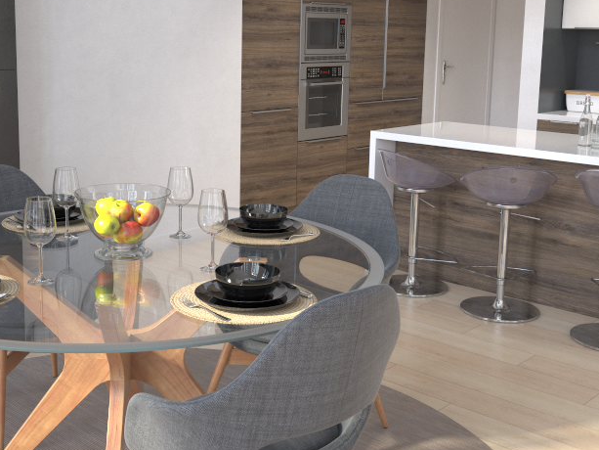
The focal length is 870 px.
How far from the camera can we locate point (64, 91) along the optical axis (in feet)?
15.7

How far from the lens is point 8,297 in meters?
2.09

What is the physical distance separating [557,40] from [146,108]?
3.06 m

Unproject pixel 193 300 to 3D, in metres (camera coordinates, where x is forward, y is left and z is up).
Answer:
(2.11, 0.26, -0.18)

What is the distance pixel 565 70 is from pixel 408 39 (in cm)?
137

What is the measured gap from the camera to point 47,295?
6.96 feet

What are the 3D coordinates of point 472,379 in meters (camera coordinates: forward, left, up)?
(3.69, -0.72, -0.64)

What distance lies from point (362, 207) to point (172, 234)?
763 millimetres

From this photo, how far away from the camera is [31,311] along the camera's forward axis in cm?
200

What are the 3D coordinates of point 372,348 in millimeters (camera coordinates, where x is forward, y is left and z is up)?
(1936, -160, -271)

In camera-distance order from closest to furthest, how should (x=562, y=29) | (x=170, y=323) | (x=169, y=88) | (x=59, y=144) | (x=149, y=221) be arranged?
(x=170, y=323)
(x=149, y=221)
(x=59, y=144)
(x=169, y=88)
(x=562, y=29)

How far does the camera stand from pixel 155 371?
2576 mm

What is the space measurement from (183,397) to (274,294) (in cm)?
65

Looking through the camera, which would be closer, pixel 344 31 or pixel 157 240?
pixel 157 240

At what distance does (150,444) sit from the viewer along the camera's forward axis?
200 centimetres

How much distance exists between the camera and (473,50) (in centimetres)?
805

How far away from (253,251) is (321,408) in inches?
30.9

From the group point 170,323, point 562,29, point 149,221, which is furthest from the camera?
point 562,29

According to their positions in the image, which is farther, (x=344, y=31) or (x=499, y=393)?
(x=344, y=31)

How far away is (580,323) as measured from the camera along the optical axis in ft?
14.5

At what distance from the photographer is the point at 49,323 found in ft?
6.34

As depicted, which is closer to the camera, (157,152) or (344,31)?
(157,152)

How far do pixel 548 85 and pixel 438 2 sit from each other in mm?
1609
